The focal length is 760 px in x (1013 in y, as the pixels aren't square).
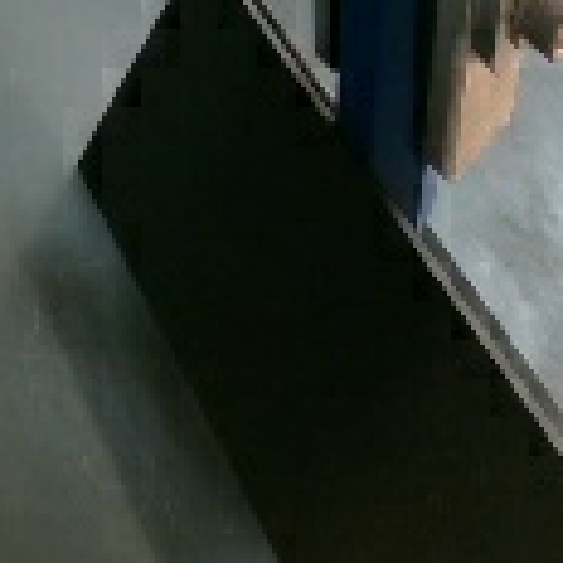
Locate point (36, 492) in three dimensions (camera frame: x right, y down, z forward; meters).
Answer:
(-0.034, 0.022, 0.111)

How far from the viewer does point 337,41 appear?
13.8 centimetres

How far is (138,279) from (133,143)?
0.023 meters

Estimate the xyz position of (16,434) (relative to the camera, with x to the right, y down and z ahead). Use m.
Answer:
(-0.038, 0.016, 0.115)

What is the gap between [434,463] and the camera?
0.126 m

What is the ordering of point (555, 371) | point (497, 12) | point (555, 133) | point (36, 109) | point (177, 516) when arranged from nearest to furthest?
point (497, 12) → point (177, 516) → point (36, 109) → point (555, 371) → point (555, 133)

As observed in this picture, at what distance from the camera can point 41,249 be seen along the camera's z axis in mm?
148

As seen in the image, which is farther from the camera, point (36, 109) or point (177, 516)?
point (36, 109)

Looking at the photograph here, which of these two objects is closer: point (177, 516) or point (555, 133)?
point (177, 516)

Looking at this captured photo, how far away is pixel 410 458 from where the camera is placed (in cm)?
12.8

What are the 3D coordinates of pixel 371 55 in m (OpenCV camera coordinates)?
(0.016, -0.029, 0.130)

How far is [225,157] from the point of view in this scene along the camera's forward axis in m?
0.156

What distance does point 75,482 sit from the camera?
0.117 metres

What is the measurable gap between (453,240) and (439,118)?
26.4cm

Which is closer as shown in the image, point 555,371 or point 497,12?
point 497,12

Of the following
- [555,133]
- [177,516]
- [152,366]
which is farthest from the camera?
[555,133]

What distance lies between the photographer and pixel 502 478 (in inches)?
4.69

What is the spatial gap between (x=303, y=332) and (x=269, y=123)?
0.032m

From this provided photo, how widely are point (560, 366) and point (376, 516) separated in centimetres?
24.7

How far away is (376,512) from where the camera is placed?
13.1cm

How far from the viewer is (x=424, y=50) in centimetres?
12.5

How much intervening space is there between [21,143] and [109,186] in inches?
0.76

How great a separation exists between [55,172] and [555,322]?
26.5cm
